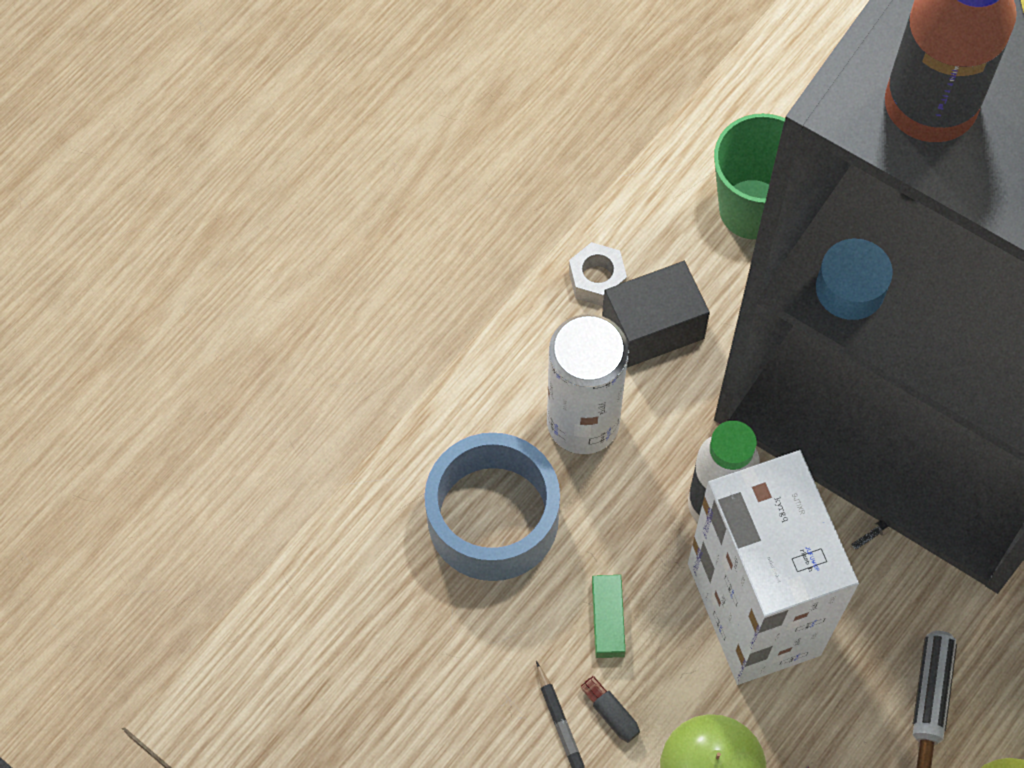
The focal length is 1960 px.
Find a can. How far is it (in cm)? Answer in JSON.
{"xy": [586, 383], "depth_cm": 130.0}
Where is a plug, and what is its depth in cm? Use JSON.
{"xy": [611, 710], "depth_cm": 133.3}
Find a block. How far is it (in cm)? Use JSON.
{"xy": [657, 312], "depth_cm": 141.2}
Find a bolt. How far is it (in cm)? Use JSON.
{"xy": [871, 535], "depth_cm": 138.8}
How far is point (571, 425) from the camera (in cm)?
137.0
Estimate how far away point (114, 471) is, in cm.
228.9
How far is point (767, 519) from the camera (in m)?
1.221
